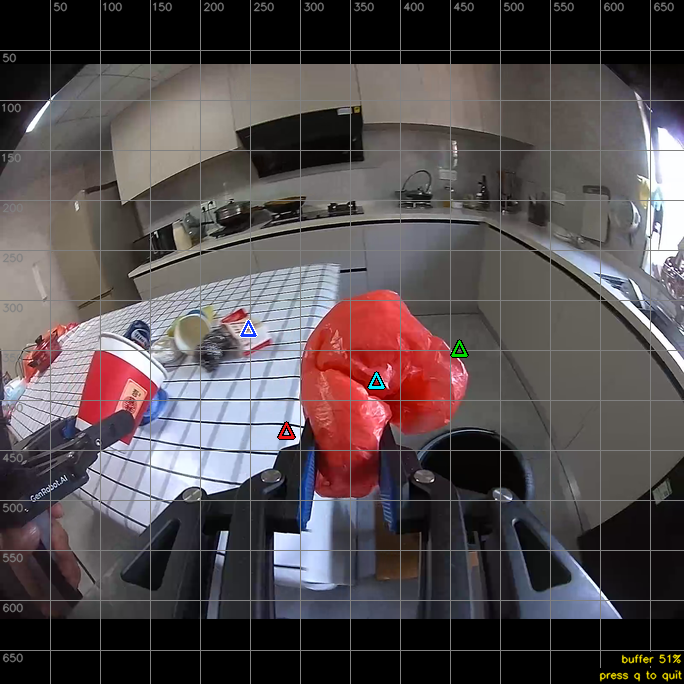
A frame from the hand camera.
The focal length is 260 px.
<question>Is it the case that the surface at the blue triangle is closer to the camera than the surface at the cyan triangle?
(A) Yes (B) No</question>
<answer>B</answer>
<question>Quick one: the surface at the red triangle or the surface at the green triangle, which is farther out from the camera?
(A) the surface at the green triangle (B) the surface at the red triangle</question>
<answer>A</answer>
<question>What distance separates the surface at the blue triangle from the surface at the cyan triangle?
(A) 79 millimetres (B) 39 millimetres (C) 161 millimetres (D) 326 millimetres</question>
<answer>D</answer>
